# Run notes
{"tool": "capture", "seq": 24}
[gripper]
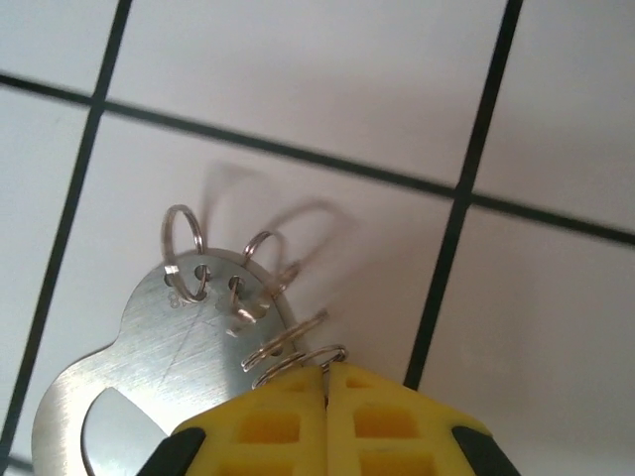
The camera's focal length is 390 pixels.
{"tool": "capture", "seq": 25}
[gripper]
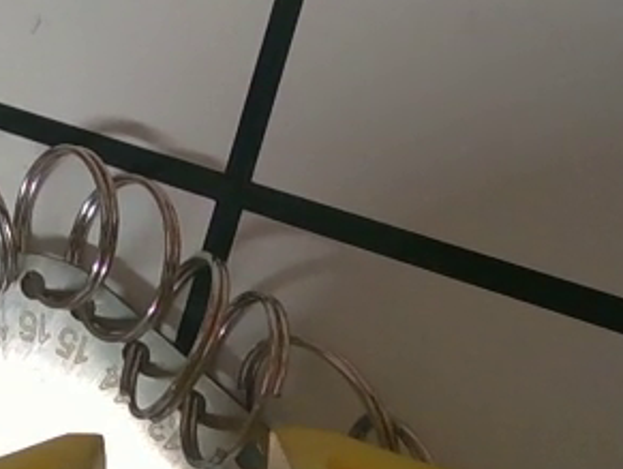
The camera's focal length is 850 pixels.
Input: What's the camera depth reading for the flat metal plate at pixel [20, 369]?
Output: The camera is separated from the flat metal plate at pixel [20, 369] by 123 millimeters.
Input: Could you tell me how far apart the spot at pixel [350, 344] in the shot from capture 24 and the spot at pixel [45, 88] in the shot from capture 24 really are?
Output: The actual distance between the spot at pixel [350, 344] in the shot from capture 24 and the spot at pixel [45, 88] in the shot from capture 24 is close to 108 millimeters.
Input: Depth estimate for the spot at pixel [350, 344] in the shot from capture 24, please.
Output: The distance from the camera to the spot at pixel [350, 344] in the shot from capture 24 is 98 millimeters.
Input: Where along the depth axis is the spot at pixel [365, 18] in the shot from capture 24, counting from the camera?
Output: The estimated depth of the spot at pixel [365, 18] in the shot from capture 24 from the camera is 99 millimeters.
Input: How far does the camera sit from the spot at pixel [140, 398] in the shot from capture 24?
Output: The z-distance from the camera to the spot at pixel [140, 398] in the shot from capture 24 is 103 millimeters.
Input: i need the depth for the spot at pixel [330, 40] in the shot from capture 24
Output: Seen from the camera, the spot at pixel [330, 40] in the shot from capture 24 lies at a depth of 100 millimeters.
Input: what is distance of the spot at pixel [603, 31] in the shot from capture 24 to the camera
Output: The spot at pixel [603, 31] in the shot from capture 24 appears at a camera distance of 94 millimeters.
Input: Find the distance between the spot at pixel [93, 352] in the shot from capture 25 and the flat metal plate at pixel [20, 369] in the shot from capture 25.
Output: The direct distance between the spot at pixel [93, 352] in the shot from capture 25 and the flat metal plate at pixel [20, 369] in the shot from capture 25 works out to 12 millimeters.
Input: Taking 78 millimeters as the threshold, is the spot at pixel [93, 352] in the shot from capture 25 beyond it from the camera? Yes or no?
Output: Yes.
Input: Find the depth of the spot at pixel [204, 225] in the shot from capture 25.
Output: The spot at pixel [204, 225] in the shot from capture 25 is at a depth of 116 millimeters.
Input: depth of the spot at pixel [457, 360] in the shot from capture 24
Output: Measured from the camera, the spot at pixel [457, 360] in the shot from capture 24 is 96 millimeters away.
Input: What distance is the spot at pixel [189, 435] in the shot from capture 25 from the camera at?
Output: Relative to the camera, the spot at pixel [189, 435] in the shot from capture 25 sits at a depth of 118 millimeters.
